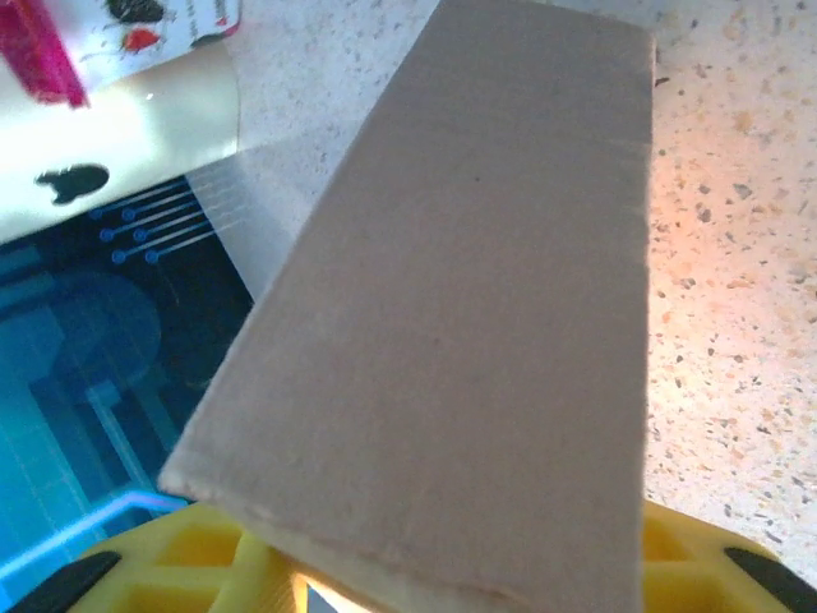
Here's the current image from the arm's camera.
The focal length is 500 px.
Prompt: How far must I translate sideways so my jaws align with the box at (485, 333)?
Response: 0.9 cm to the right

Prompt: The box at (485, 333): does the gripper go up or down in its camera picture to point straight at it?
Response: up

